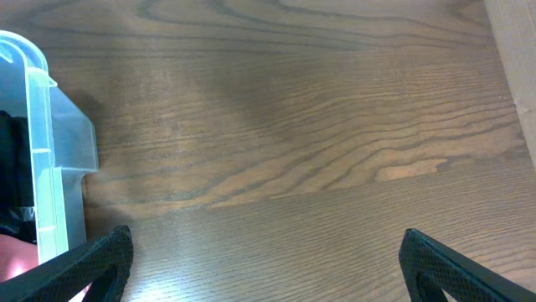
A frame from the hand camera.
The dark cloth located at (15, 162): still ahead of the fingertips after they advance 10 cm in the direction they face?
Yes.
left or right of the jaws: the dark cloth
Left.
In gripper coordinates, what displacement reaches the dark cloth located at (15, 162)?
Left: 26.2 cm / down: 5.7 cm / forward: 17.6 cm.
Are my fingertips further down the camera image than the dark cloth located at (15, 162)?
Yes.
